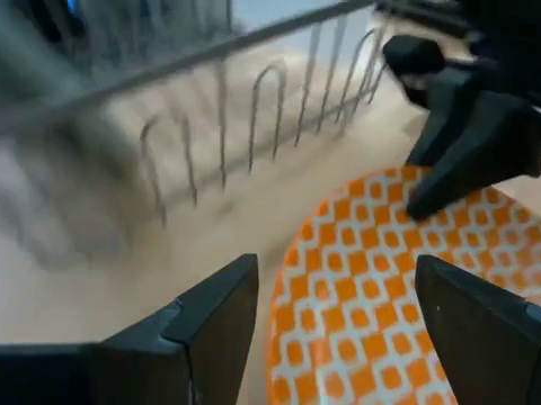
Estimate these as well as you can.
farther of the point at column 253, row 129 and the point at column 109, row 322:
the point at column 253, row 129
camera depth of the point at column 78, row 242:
286 millimeters
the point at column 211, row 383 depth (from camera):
68 millimeters
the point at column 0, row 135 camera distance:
153 millimeters
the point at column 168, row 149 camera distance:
359 millimeters
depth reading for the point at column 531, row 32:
168 millimeters
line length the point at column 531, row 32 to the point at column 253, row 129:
234 millimeters
